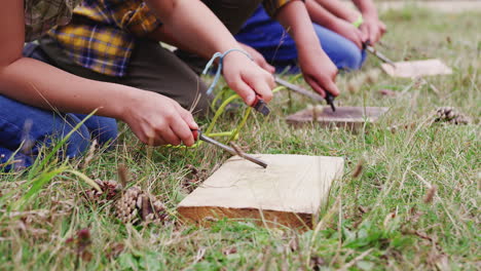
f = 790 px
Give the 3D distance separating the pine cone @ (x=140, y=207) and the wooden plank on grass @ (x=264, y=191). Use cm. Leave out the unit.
14.7

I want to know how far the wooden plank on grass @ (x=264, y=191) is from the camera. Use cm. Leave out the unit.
93.1

